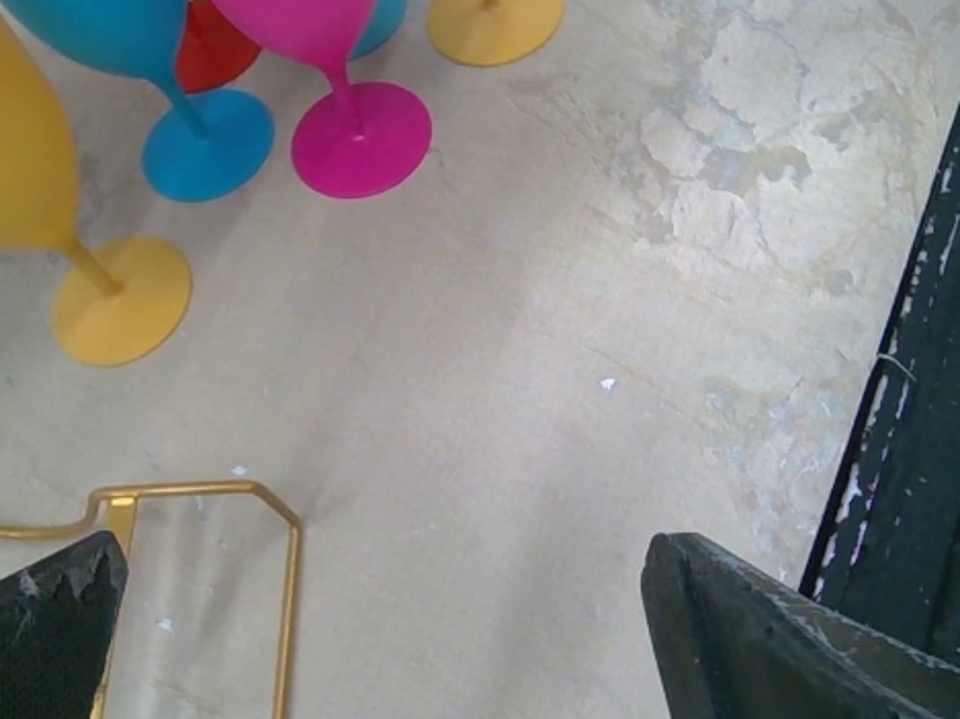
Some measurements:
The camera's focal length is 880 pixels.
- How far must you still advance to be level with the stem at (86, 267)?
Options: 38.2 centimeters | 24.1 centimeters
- 24.1 centimeters
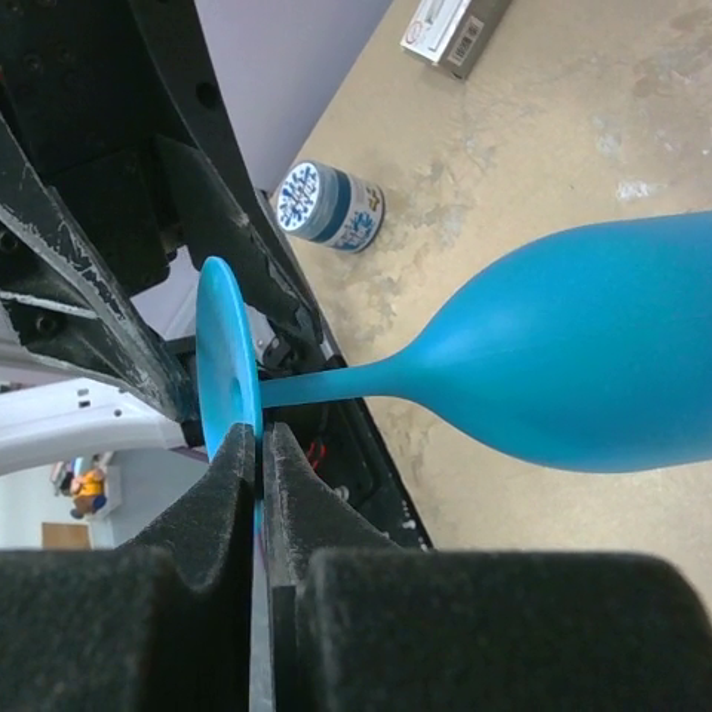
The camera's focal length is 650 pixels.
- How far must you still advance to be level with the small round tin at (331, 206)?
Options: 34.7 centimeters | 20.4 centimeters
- 34.7 centimeters
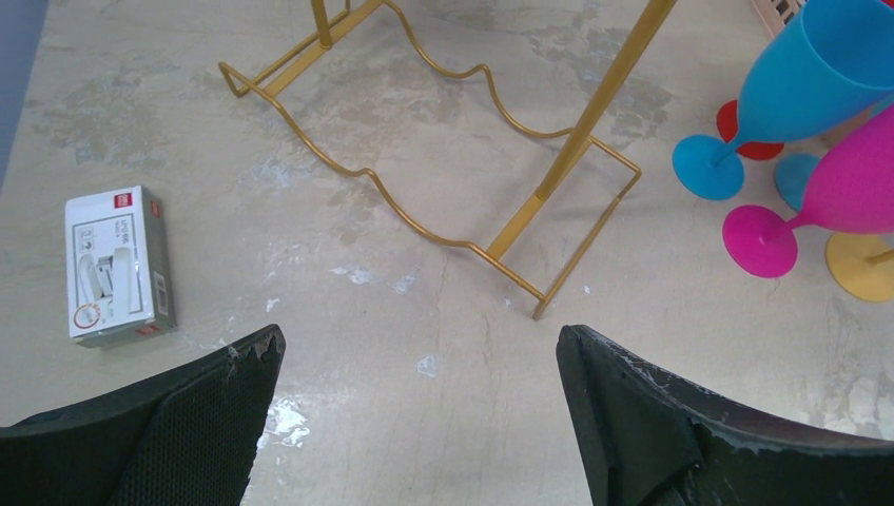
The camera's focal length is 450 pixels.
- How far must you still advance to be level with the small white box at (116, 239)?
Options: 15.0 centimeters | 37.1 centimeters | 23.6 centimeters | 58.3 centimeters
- 15.0 centimeters
